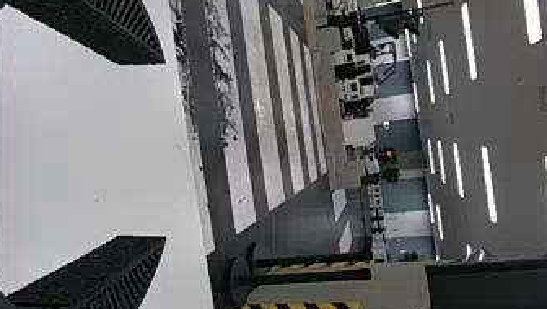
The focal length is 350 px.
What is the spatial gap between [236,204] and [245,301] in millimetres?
661

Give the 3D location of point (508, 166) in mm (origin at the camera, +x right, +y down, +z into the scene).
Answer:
(3220, 168, 4670)

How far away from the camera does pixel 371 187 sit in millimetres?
12634

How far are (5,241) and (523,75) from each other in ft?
15.47

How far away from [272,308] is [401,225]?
1103.0 centimetres

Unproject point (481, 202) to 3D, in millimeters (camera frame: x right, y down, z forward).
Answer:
(3868, 896, 6399)

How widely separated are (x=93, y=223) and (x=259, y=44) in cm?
334.7

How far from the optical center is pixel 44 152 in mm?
358

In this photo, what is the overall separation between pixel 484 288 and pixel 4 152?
1528mm

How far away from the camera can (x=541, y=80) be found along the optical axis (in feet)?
11.18

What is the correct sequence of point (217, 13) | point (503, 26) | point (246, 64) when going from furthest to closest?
point (503, 26) → point (246, 64) → point (217, 13)

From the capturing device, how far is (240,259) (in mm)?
2425

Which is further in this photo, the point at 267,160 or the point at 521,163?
the point at 521,163

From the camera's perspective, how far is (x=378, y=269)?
2.72 meters

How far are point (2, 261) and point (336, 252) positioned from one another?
247.72 inches

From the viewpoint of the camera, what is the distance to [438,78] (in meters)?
8.81

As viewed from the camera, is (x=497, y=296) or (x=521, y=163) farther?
(x=521, y=163)

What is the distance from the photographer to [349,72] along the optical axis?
29.511 ft

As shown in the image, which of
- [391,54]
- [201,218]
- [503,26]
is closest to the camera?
[201,218]

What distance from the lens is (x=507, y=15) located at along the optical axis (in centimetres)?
400.8

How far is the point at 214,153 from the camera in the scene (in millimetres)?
2331

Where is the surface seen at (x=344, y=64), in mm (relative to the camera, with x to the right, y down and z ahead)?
(1805, -2295, 8854)

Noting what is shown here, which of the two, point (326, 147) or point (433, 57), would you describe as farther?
point (433, 57)
